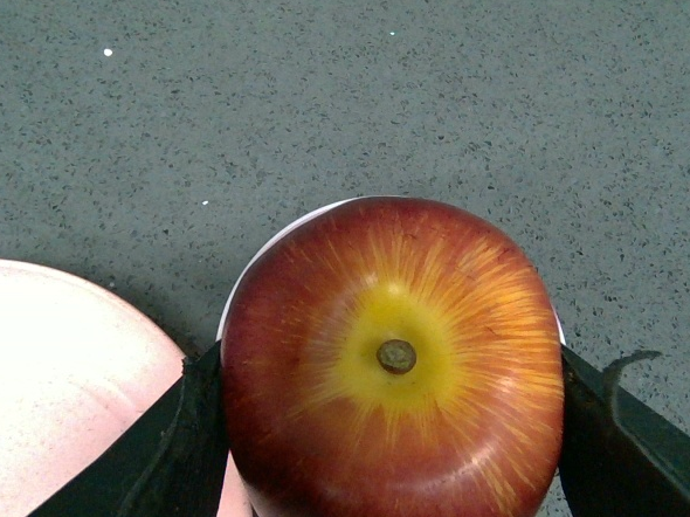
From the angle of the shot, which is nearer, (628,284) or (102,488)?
(102,488)

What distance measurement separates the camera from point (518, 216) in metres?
0.233

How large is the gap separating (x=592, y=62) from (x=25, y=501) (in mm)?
351

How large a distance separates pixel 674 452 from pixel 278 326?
0.208ft

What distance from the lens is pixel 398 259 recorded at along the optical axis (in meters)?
0.085

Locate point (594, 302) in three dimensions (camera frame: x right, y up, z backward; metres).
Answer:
(0.117, -0.021, -0.218)

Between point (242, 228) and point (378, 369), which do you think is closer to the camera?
point (378, 369)

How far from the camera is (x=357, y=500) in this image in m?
0.071

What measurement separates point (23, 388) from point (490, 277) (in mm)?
191

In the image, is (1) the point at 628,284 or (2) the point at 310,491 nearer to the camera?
(2) the point at 310,491

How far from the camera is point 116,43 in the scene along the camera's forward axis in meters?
0.263

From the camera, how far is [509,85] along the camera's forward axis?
0.264m

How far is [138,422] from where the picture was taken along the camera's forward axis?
2.82 inches

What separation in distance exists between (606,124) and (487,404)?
0.782 ft

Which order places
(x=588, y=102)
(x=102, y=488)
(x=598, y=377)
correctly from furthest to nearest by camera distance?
(x=588, y=102) → (x=598, y=377) → (x=102, y=488)

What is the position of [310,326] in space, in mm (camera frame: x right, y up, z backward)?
(-6, -12, -82)

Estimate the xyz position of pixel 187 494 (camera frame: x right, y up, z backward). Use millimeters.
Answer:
(-25, -37, -71)

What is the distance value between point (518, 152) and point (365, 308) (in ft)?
0.645

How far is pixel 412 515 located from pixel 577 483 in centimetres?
3.4

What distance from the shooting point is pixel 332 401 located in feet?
0.255

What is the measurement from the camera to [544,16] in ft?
0.943

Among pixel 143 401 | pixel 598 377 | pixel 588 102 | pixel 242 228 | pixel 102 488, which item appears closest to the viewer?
pixel 102 488

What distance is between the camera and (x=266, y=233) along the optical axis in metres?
0.221
